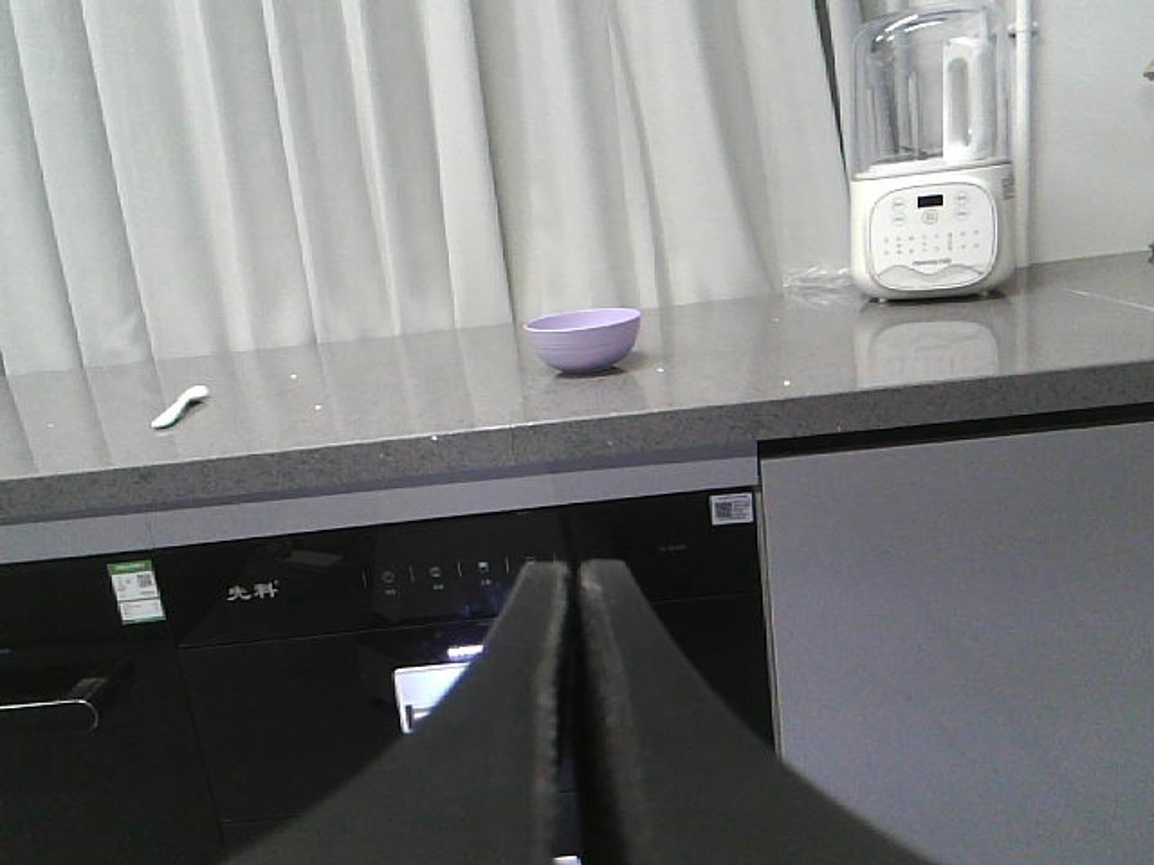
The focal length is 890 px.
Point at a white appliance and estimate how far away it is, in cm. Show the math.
Location: (931, 170)
Edges: (849, 152), (1008, 148)
Span in pixels = sqrt((1008 - 849)**2 + (152 - 148)**2) = 159 px
Actual span ~ 22.1 cm
Distance from the camera = focal length * actual span / span in pixels = 890 * 22.1 / 159 = 123.7 cm
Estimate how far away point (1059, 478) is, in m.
0.84
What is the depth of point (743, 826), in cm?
6.1
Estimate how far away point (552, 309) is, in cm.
145.4
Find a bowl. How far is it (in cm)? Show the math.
Location: (583, 341)
Edges: (529, 340), (635, 340)
Span in pixels = 635 - 529 = 106 px
Actual span ~ 12.0 cm
Distance from the camera = focal length * actual span / span in pixels = 890 * 12.0 / 106 = 100.8 cm
